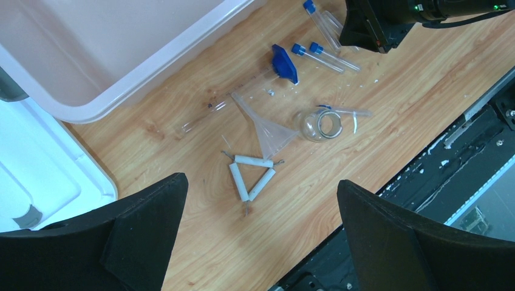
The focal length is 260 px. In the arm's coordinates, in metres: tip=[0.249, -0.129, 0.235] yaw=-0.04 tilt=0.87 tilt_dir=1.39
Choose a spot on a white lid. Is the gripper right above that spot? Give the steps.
White lid: at (56, 185)
Where the gripper would land: (238, 158)
Error right in the picture ≈ -0.232 m
Error up in the picture ≈ -0.035 m
Picture right, in the arm's axes = (cos(yaw), sin(yaw)) = (cos(-0.04), sin(-0.04)) = (0.999, -0.040)
Picture up, in the arm's axes = (-sin(yaw), cos(yaw)) = (0.040, 0.999)
Move = error right × picture right + error up × picture up = -0.232 × (0.999, -0.040) + (-0.035) × (0.040, 0.999) = (-0.233, -0.026) m
Target = tip + move = (0.249, -0.129) + (-0.233, -0.026) = (0.016, -0.155) m
Length of the move = √((-0.233)² + (-0.026)²) = 0.234 m
Lined up (within 0.02 m)? 0.234 ≥ 0.02, so no
